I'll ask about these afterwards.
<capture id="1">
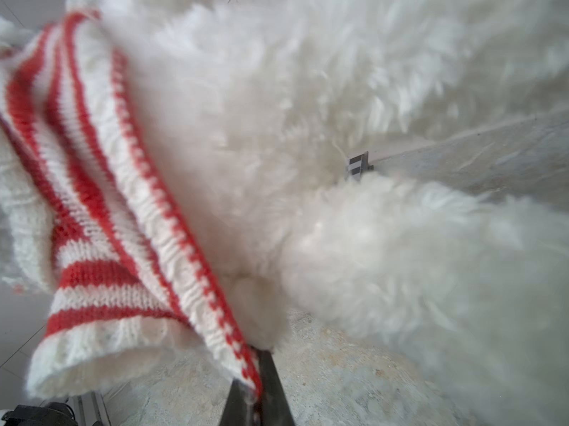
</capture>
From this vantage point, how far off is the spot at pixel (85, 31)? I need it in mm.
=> 62 millimeters
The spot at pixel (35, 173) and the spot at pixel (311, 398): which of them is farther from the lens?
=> The spot at pixel (311, 398)
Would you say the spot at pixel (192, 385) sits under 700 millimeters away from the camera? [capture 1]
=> Yep
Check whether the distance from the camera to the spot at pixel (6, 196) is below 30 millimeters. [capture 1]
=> Nope
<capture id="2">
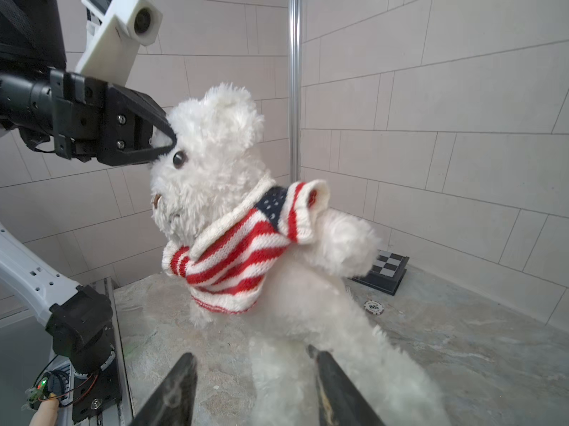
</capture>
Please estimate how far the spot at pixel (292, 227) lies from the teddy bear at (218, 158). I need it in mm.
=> 80 millimeters
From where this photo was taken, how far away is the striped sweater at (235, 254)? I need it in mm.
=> 175 millimeters
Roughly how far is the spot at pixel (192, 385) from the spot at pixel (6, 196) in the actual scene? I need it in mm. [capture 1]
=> 413 millimeters
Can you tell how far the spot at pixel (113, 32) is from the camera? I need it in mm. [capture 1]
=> 66 millimeters
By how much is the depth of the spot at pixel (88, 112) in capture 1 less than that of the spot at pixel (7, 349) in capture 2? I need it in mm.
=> 356 millimeters
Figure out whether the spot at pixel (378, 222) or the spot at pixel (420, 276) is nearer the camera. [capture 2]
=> The spot at pixel (420, 276)
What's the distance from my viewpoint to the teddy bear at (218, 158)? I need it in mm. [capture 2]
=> 189 millimeters
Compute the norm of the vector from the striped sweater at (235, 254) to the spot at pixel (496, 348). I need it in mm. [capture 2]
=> 557 millimeters
